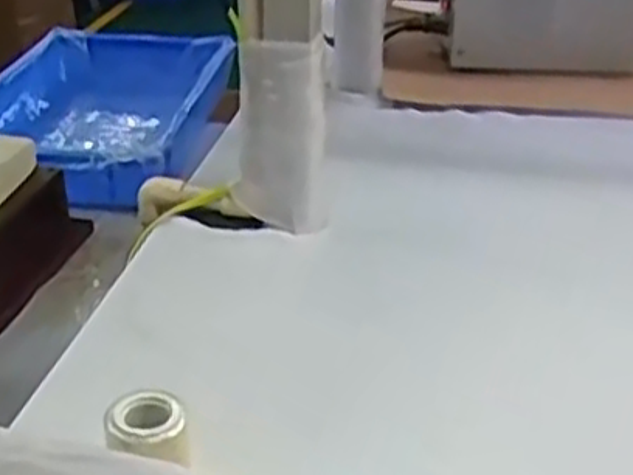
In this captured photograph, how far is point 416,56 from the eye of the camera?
1.326 meters

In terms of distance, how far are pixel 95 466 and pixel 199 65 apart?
989 millimetres

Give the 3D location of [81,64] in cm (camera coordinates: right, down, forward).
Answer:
(-34.7, -25.6, 146.2)

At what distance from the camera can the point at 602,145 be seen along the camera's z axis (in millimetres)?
1035

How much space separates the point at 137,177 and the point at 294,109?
31.8 cm

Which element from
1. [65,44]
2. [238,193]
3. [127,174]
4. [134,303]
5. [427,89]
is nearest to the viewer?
[134,303]

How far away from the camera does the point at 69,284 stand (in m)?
1.009

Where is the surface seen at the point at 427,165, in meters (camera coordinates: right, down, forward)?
(0.112, -0.073, 1.003)

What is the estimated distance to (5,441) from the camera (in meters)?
0.533

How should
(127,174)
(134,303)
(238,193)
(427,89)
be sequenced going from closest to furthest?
1. (134,303)
2. (238,193)
3. (127,174)
4. (427,89)

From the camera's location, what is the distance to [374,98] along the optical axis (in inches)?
45.00

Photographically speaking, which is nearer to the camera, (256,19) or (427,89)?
(256,19)

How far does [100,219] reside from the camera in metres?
1.110

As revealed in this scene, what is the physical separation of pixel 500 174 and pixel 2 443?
2.026ft

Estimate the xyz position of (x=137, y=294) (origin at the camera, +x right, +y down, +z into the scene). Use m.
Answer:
(-0.141, 0.045, 0.780)

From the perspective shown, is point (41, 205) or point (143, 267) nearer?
point (143, 267)

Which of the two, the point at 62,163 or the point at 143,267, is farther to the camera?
the point at 62,163

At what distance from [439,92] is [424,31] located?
4.05 inches

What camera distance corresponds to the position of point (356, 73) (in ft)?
3.830

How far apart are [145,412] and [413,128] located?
22.48 inches

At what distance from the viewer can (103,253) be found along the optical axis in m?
1.054

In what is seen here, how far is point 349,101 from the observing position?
3.666 ft

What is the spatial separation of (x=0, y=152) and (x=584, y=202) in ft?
1.939
